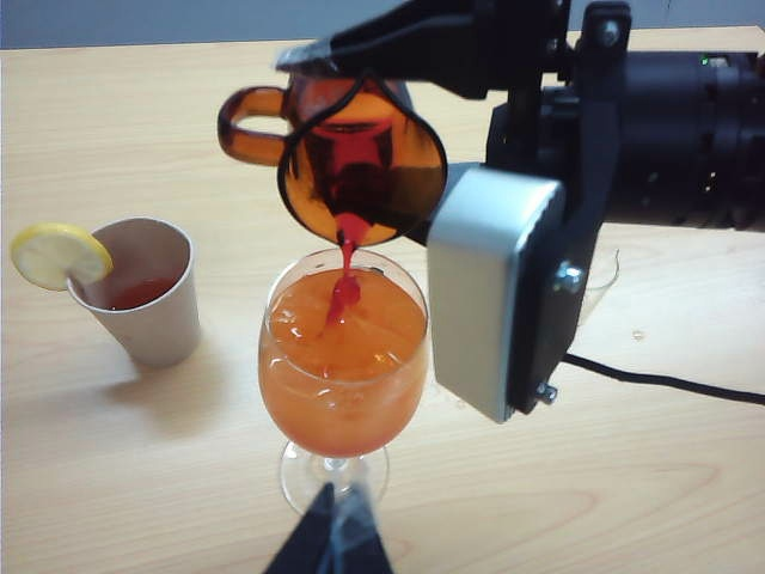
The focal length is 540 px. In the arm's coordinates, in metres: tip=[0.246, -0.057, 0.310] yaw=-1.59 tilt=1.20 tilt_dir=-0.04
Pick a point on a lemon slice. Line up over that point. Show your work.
Lemon slice: at (54, 254)
Going straight down, the gripper lands: below the picture
Error right in the picture: about -0.186 m
Error up in the picture: about 0.190 m
Picture right, in the arm's axes = (cos(yaw), sin(yaw)) = (cos(-1.59), sin(-1.59)) = (-0.019, -1.000)
Picture up, in the arm's axes = (-sin(yaw), cos(yaw)) = (1.000, -0.019)
Move = error right * picture right + error up * picture up = -0.186 * (-0.019, -1.000) + 0.190 * (1.000, -0.019) = (0.194, 0.182) m
Target = tip + move = (0.246, -0.057) + (0.194, 0.182) = (0.440, 0.125) m
Length of the move = sqrt(0.194^2 + 0.182^2) = 0.266 m
Lined up before moving (within 0.02 m)? 0.266 >= 0.02, so no
